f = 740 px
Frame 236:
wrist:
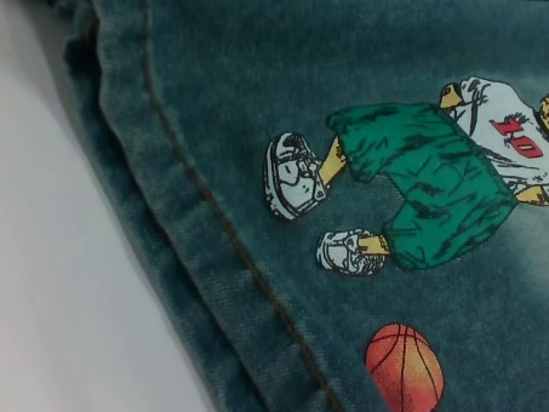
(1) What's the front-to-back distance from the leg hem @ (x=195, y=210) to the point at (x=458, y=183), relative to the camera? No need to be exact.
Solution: Estimated 54 millimetres.
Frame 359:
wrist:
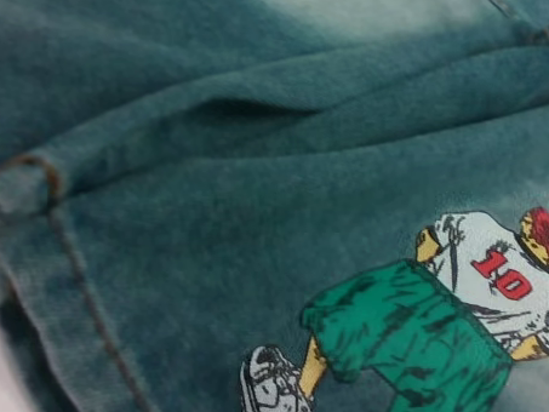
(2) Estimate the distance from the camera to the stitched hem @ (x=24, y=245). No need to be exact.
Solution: 186 millimetres, roughly.
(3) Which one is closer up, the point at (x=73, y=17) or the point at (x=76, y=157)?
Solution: It looks like the point at (x=76, y=157) is nearer.
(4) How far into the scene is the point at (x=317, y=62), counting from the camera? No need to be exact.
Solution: The point at (x=317, y=62) sits about 260 millimetres away.
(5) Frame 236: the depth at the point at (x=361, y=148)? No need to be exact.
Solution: 240 millimetres, roughly.
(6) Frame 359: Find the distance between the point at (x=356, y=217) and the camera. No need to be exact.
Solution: I'd say 245 millimetres.
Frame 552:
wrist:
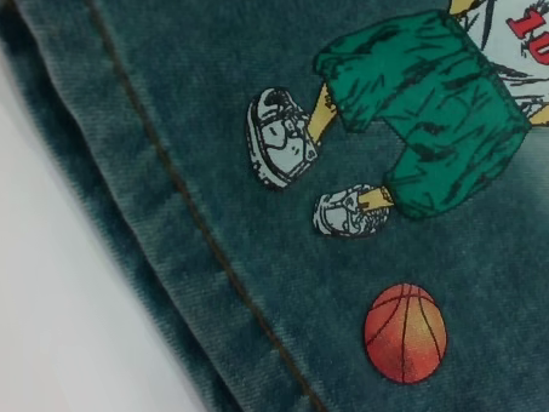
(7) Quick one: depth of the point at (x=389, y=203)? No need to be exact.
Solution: Roughly 214 millimetres.
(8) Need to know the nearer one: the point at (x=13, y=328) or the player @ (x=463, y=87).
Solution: I'd say the point at (x=13, y=328).
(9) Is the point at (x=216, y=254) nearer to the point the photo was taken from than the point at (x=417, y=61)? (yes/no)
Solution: yes
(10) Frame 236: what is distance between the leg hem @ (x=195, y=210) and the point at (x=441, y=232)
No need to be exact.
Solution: About 88 millimetres apart.
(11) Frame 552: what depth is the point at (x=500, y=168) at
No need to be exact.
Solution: I'd estimate 235 millimetres.
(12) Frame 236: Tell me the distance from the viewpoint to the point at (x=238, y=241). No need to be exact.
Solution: Around 201 millimetres.
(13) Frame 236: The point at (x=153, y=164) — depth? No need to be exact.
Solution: It's roughly 198 millimetres from the lens.
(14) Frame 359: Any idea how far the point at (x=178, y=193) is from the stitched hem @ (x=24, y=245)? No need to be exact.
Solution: About 44 millimetres, straight-line.
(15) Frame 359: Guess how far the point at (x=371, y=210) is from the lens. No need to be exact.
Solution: Somewhere near 248 millimetres.
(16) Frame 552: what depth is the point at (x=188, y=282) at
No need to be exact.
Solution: The depth is 183 millimetres.
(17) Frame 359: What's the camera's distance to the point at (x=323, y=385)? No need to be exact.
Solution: I'd estimate 218 millimetres.
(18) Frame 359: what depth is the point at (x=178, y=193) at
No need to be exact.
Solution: Around 210 millimetres.
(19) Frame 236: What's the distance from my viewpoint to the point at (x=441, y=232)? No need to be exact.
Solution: The point at (x=441, y=232) sits about 243 millimetres away.
